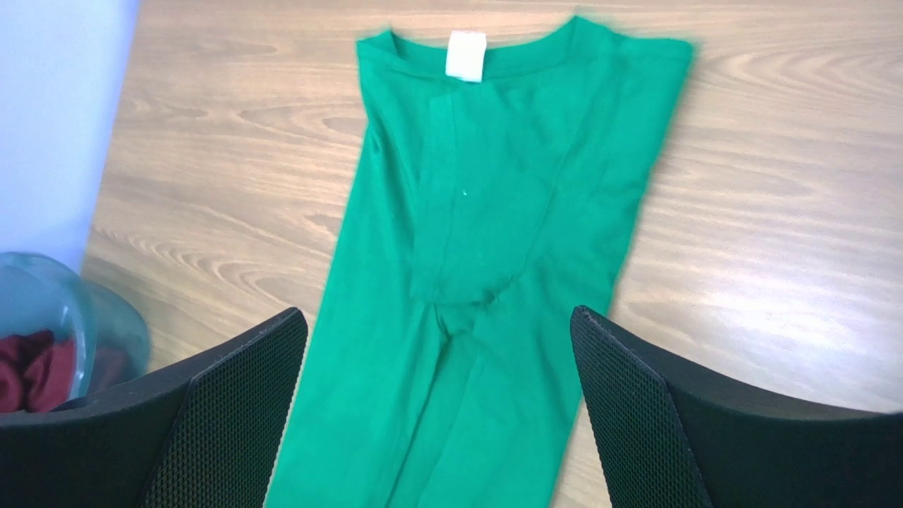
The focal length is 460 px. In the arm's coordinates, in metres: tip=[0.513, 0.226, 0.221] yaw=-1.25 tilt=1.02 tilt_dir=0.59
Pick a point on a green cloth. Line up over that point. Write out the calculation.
Green cloth: at (506, 159)
Going straight down, the gripper lands at: (561, 310)
Error right in the picture ≈ -0.039 m
Error up in the picture ≈ 0.117 m
Picture right, in the arm's axes = (cos(yaw), sin(yaw)) = (cos(-1.25), sin(-1.25)) = (0.315, -0.949)
Picture up, in the arm's axes = (-sin(yaw), cos(yaw)) = (0.949, 0.315)
Move = error right × picture right + error up × picture up = -0.039 × (0.315, -0.949) + 0.117 × (0.949, 0.315) = (0.099, 0.074) m
Target = tip + move = (0.513, 0.226) + (0.099, 0.074) = (0.612, 0.300) m
Length of the move = √(0.099² + 0.074²) = 0.124 m
Lined up before moving (within 0.02 m)? 0.124 ≥ 0.02, so no
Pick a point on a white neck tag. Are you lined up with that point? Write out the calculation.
White neck tag: at (465, 41)
Going straight down, the gripper lands at: (561, 310)
Error right in the picture ≈ -0.071 m
Error up in the picture ≈ 0.224 m
Picture right, in the arm's axes = (cos(yaw), sin(yaw)) = (cos(-1.25), sin(-1.25)) = (0.315, -0.949)
Picture up, in the arm's axes = (-sin(yaw), cos(yaw)) = (0.949, 0.315)
Move = error right × picture right + error up × picture up = -0.071 × (0.315, -0.949) + 0.224 × (0.949, 0.315) = (0.190, 0.138) m
Target = tip + move = (0.513, 0.226) + (0.190, 0.138) = (0.703, 0.364) m
Length of the move = √(0.190² + 0.138²) = 0.235 m
Lined up (within 0.02 m)? 0.235 ≥ 0.02, so no
